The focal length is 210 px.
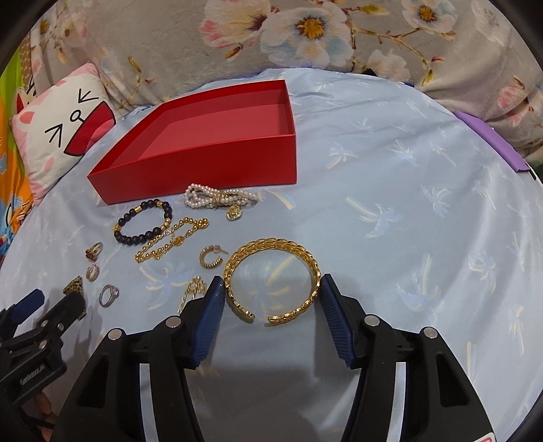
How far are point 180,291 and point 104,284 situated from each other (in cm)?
8.5

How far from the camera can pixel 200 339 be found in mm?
70

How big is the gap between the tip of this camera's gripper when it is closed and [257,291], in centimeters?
1.1

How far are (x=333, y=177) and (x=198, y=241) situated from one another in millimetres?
134

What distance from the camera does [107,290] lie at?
133 millimetres

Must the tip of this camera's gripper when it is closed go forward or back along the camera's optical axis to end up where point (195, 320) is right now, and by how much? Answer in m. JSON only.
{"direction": "back", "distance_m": 0.053}

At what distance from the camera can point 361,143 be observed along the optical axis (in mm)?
230

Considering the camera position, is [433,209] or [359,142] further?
[359,142]

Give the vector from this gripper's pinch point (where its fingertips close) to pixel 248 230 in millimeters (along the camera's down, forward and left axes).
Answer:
(-35, 31, 20)

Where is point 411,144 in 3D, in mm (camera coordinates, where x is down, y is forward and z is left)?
(-114, 222, -187)

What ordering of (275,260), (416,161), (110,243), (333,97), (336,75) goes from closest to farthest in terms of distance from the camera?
1. (275,260)
2. (110,243)
3. (416,161)
4. (333,97)
5. (336,75)

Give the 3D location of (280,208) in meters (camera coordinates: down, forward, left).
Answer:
(-0.017, 0.172, -0.006)

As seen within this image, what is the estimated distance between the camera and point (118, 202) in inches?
8.08

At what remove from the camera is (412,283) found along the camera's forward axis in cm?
11.6

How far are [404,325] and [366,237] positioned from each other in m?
0.070

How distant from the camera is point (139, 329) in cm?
11.3

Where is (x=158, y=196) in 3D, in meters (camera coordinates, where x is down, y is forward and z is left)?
(-0.035, 0.201, 0.124)

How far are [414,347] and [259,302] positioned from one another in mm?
90

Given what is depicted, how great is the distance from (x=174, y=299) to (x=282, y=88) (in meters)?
0.355

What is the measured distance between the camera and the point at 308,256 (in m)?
0.135

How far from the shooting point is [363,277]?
0.125 m

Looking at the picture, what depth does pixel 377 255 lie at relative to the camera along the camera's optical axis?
0.439 ft

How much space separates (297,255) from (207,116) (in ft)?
1.088

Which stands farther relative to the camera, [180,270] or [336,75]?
[336,75]

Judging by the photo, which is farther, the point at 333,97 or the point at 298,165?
the point at 333,97

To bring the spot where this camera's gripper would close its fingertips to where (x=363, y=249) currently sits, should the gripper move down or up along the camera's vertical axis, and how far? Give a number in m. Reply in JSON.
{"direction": "up", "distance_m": 0.022}

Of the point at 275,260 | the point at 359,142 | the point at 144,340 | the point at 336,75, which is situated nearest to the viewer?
the point at 144,340
